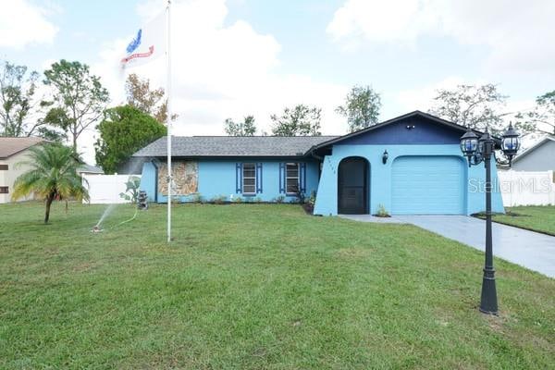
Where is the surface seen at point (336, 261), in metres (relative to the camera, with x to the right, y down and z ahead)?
(0.96, 1.25, 5.11)

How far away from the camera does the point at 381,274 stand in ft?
14.6

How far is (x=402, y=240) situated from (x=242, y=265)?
3833 millimetres

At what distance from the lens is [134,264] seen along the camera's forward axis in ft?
16.1

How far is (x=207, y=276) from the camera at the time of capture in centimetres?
432

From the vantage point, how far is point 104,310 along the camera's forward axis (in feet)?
10.7

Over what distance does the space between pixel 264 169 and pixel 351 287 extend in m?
11.6

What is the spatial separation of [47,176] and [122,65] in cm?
450

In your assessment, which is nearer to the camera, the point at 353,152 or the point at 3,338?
the point at 3,338

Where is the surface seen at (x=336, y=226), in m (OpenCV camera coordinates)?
(1.60, 1.12, 8.53)

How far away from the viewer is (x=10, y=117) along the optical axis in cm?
2981

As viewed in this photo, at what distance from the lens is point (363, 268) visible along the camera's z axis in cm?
471

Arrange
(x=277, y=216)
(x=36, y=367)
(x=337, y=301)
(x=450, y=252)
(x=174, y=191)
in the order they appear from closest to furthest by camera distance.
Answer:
(x=36, y=367) < (x=337, y=301) < (x=450, y=252) < (x=277, y=216) < (x=174, y=191)

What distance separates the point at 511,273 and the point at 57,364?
5.59 metres

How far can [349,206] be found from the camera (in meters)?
11.9

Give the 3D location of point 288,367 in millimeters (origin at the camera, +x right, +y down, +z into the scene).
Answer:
(79, 1359, 2324)

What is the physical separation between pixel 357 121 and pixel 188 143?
2086 cm

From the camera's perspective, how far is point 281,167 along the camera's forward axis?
50.1ft

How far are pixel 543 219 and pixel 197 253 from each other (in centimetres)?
1054

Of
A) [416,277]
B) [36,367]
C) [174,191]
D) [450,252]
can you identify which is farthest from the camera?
[174,191]

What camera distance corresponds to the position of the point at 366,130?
10.8m

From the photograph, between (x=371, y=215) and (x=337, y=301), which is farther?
(x=371, y=215)
